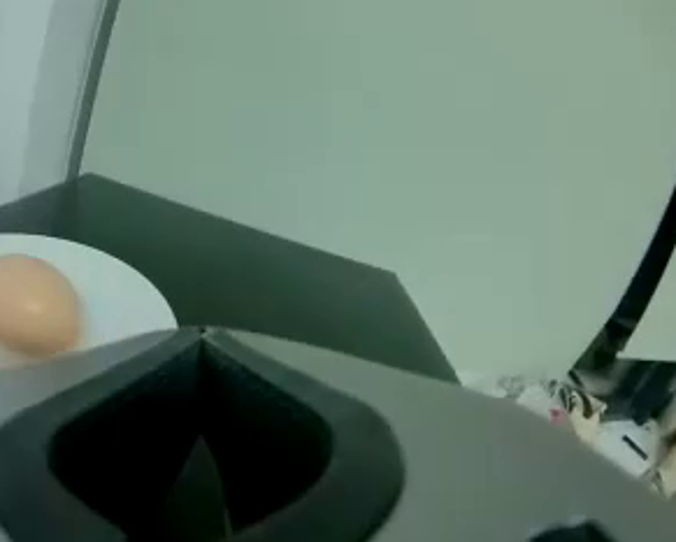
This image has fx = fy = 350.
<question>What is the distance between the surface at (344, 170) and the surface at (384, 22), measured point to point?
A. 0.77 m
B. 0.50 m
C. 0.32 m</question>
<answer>C</answer>
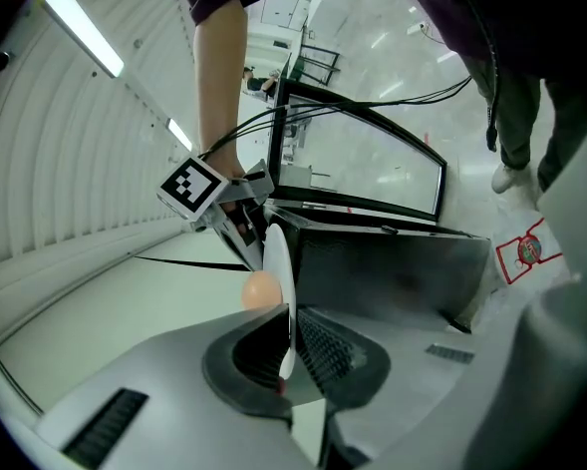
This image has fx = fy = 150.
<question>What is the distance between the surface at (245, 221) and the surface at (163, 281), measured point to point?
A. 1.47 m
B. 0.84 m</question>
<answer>A</answer>
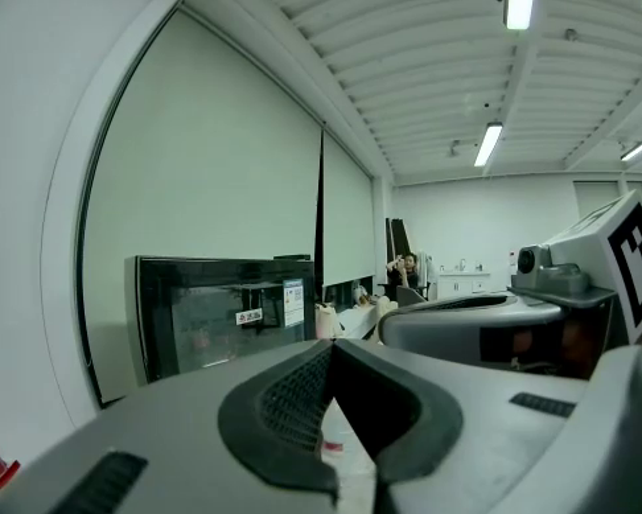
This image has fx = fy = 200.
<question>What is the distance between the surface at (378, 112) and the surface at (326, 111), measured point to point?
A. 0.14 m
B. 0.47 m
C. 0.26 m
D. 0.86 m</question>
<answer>D</answer>
